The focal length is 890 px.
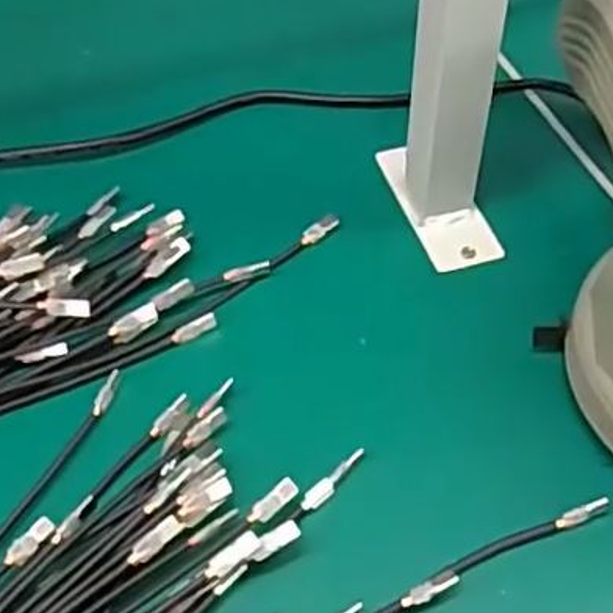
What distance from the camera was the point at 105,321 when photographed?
44.5 cm

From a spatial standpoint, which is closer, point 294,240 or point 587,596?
point 587,596

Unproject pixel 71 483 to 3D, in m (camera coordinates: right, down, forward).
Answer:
(-0.103, 0.078, 0.391)

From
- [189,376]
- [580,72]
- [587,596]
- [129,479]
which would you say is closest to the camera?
[587,596]

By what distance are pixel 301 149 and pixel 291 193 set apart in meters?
0.040

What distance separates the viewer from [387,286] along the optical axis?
1.530ft

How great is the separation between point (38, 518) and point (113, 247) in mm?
158

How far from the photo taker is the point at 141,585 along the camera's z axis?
0.355m

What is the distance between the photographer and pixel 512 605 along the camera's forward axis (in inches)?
13.76

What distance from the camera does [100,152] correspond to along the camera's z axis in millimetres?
539

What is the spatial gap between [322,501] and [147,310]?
0.442 feet

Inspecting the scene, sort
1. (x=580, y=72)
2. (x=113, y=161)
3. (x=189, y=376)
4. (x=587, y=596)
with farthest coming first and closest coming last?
1. (x=113, y=161)
2. (x=580, y=72)
3. (x=189, y=376)
4. (x=587, y=596)

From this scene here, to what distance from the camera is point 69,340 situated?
1.450 feet

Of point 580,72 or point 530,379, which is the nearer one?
point 530,379

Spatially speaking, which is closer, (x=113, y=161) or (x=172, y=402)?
(x=172, y=402)

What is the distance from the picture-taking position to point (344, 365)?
0.432m

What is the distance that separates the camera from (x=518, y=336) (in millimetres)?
443

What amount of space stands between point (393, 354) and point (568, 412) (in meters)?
0.088

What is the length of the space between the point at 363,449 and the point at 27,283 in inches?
7.34

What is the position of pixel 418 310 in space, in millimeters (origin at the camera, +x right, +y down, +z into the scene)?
(57, 2, 457)

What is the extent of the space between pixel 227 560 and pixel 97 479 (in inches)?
3.04

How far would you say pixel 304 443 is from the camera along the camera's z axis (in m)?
0.399

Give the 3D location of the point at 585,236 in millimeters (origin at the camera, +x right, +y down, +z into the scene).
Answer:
(151, -37, 482)
